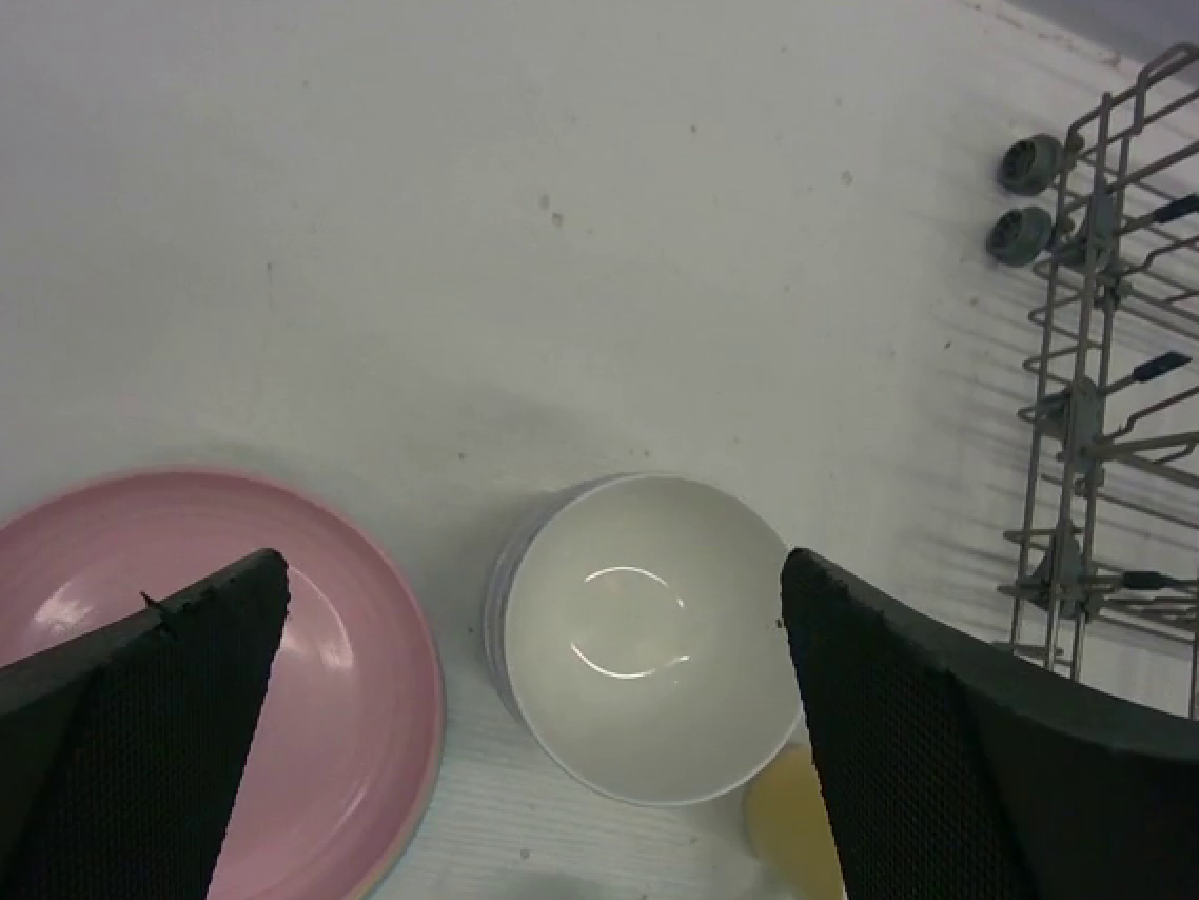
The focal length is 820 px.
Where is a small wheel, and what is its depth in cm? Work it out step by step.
Position in the image: (1031, 161)
Opposite edges: (1005, 151), (1054, 176)
Size in pixels = sqrt((1054 - 1005)^2 + (176 - 151)^2) = 55 px
Real size: about 3.4 cm
Depth = focal length * real size / size in pixels = 820 * 3.4 / 55 = 50.7 cm
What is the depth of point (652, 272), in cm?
43.1
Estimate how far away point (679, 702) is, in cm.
37.4
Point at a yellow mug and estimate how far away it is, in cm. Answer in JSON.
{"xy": [782, 799], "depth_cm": 38.5}
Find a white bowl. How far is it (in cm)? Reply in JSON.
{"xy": [633, 635], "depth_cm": 40.6}
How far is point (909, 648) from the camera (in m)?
0.097
